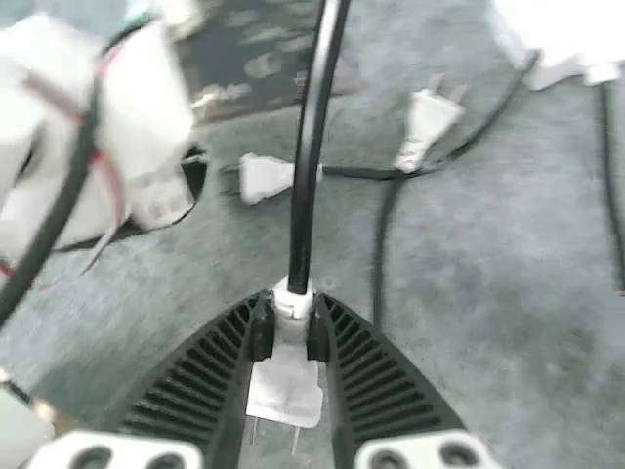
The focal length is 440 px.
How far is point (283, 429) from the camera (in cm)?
20.7
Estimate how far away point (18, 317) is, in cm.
22.0
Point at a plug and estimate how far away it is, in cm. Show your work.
Position in the image: (433, 114)
Opposite edges: (409, 108), (442, 136)
Apparent span = sqrt((442 - 409)^2 + (136 - 108)^2) = 43 px
Actual span: about 2.2 cm
Distance from the camera = focal length * actual span / apparent span = 440 * 2.2 / 43 = 22.5 cm
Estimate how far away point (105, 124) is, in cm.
11.4
